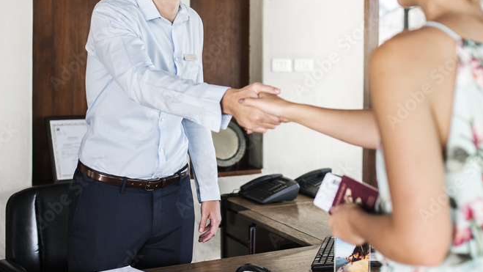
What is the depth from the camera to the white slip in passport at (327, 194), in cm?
123.2
